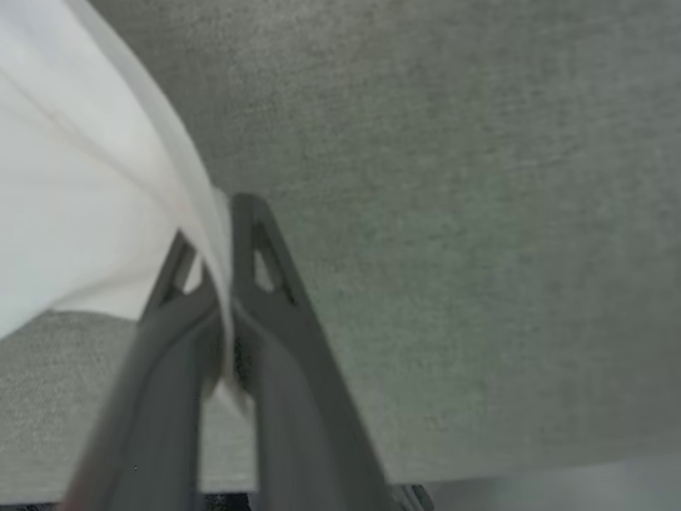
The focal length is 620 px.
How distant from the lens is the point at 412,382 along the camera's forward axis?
0.148 m

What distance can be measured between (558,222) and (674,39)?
39 millimetres

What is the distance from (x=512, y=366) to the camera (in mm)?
145

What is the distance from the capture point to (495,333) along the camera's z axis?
0.467 feet

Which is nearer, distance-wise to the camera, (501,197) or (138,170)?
(138,170)

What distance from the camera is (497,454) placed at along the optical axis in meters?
0.155

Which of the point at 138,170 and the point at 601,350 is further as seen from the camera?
the point at 601,350

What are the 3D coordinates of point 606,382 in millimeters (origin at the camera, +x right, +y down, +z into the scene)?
(56, 26, 147)

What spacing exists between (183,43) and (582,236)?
0.289ft

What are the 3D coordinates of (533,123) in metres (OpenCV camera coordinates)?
(0.036, -0.026, 0.123)

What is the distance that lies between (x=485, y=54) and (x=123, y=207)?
7.5 centimetres

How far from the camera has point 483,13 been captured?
115mm

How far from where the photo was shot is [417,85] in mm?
120

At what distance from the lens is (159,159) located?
0.101 meters

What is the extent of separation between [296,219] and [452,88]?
0.134ft

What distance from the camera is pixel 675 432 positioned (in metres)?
0.151

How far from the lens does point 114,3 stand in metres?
0.110

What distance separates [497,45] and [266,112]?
45 mm

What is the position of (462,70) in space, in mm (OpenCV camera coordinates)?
(23, -35, 119)

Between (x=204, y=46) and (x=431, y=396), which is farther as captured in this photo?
(x=431, y=396)
